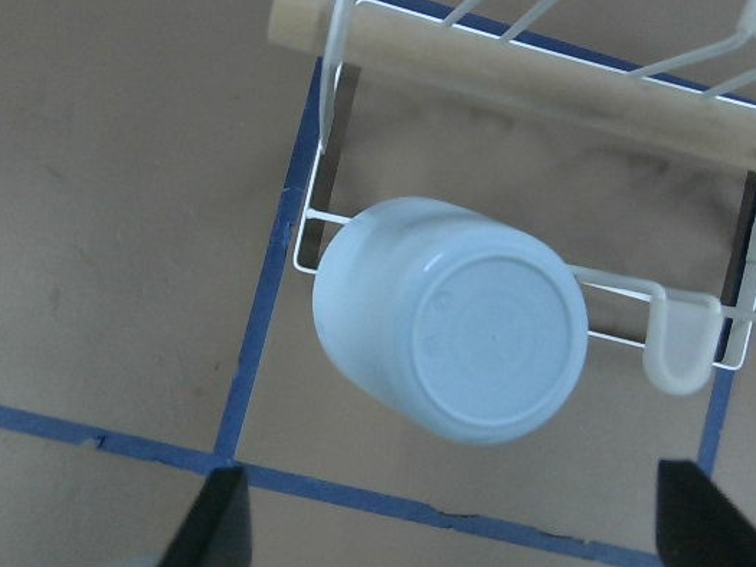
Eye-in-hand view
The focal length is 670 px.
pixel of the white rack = [686, 350]
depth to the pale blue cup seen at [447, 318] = 16.8 centimeters
